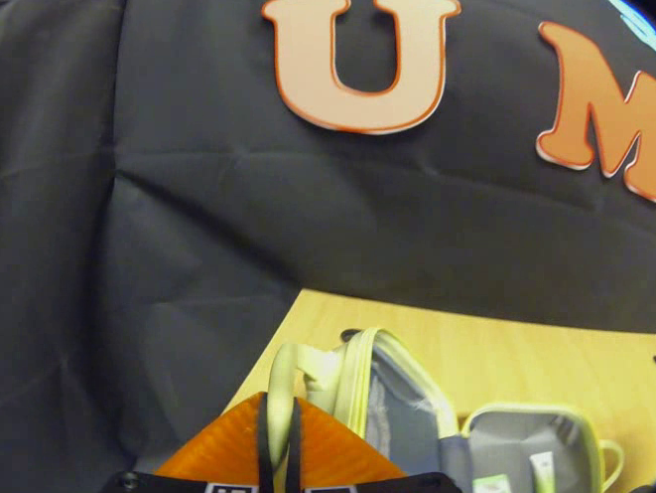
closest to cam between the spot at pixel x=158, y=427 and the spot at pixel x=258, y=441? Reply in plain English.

In the comparison between the spot at pixel x=158, y=427 and the spot at pixel x=258, y=441, the closer to the camera is the spot at pixel x=258, y=441.

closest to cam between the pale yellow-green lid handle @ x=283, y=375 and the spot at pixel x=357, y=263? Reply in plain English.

In the comparison between the pale yellow-green lid handle @ x=283, y=375 and the spot at pixel x=357, y=263, the closer to the camera is the pale yellow-green lid handle @ x=283, y=375.

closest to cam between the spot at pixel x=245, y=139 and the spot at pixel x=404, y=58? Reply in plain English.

In the comparison between the spot at pixel x=245, y=139 and the spot at pixel x=404, y=58, the closer to the camera is the spot at pixel x=404, y=58.

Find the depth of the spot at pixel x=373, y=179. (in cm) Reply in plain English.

The z-distance from the camera to the spot at pixel x=373, y=179 is 51.4 centimetres.

